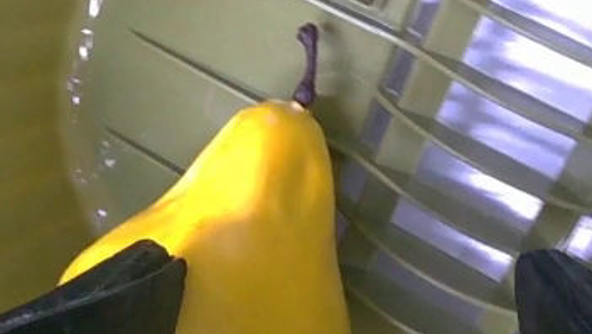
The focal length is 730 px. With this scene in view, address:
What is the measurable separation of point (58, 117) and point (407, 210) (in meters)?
0.108

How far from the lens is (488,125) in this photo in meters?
0.169

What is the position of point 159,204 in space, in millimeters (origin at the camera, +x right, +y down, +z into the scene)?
(-30, 8, 165)

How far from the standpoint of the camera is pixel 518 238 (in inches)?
6.83

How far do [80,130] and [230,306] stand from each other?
0.097 metres

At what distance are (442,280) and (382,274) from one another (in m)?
0.017

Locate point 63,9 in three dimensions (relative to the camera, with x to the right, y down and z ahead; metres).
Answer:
(-0.063, -0.043, 0.205)

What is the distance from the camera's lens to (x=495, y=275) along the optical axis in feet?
0.587

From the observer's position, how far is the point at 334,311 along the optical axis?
166mm

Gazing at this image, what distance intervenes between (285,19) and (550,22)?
0.065 metres

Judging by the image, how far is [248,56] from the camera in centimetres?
19.3

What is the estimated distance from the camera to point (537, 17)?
0.517 ft

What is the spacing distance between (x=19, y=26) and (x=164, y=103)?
0.042m

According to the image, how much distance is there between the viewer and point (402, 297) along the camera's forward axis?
7.56 inches

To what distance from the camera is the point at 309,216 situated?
16.3cm

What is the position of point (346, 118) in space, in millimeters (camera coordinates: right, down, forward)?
(13, -12, 185)

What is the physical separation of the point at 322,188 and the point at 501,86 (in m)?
0.047

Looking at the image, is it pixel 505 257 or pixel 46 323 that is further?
pixel 505 257

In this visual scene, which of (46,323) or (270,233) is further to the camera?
(270,233)

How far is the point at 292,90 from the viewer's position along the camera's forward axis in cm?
19.0
